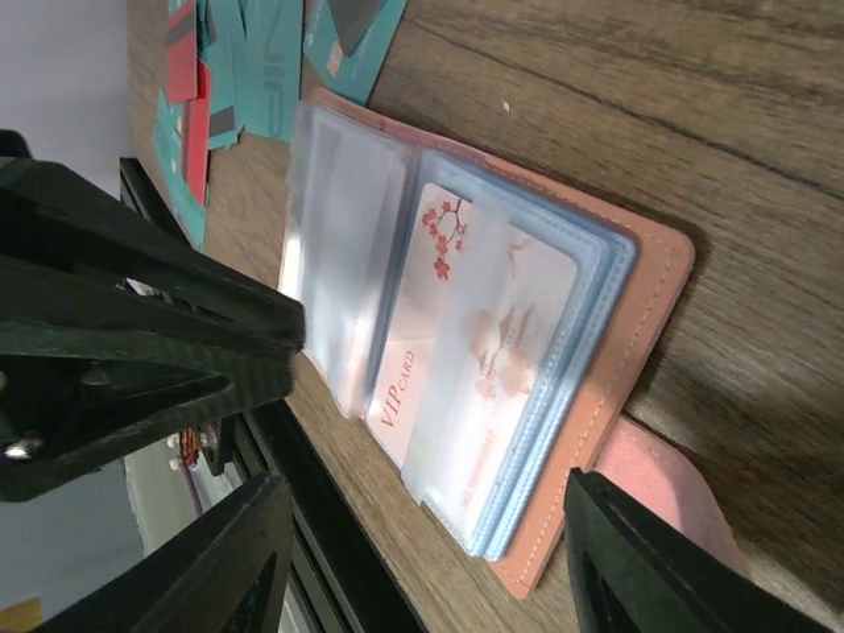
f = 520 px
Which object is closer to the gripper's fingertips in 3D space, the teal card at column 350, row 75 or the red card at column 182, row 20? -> teal card
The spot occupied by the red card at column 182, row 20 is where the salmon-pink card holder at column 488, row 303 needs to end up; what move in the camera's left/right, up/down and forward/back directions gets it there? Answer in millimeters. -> 165 left, 181 up, 190 forward
